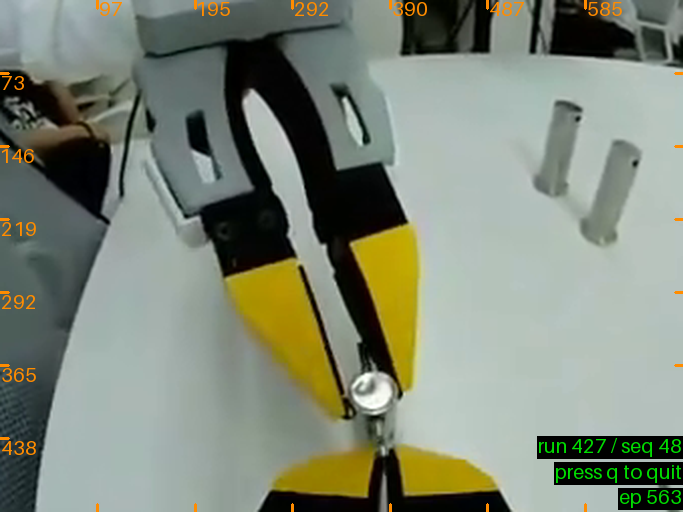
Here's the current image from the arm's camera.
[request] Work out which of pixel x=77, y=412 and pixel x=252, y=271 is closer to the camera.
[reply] pixel x=252, y=271
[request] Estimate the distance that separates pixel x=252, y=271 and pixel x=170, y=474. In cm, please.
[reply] 10.8 centimetres or so.
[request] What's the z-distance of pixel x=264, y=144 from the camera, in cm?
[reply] Looks like 35.4 centimetres.
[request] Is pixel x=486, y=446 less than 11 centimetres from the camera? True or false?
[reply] false
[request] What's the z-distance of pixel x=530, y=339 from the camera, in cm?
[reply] Around 19.0 centimetres.
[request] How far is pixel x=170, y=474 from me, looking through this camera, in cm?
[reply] That's 15.5 centimetres.
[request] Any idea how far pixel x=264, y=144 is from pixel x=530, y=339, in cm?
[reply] The distance is about 26.4 centimetres.
